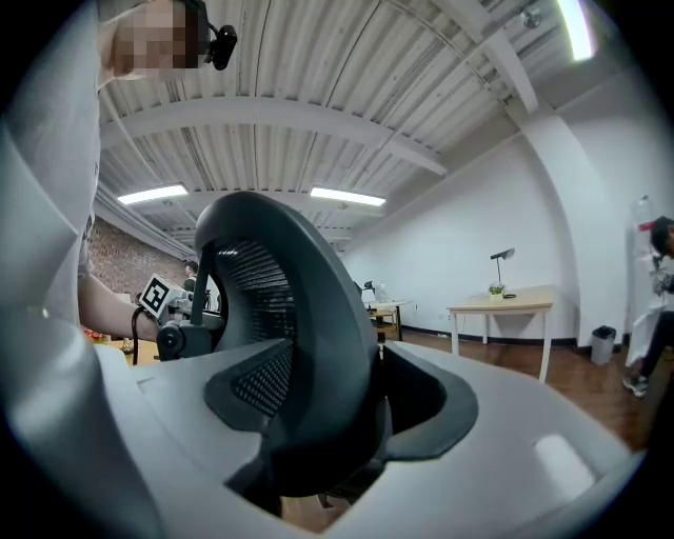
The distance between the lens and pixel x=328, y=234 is four hundred sixty-four centimetres.
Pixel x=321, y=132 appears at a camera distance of one hundred thirty-six centimetres.
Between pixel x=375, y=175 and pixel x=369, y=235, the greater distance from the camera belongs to pixel x=369, y=235.
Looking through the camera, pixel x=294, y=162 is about two hundred three centimetres away.
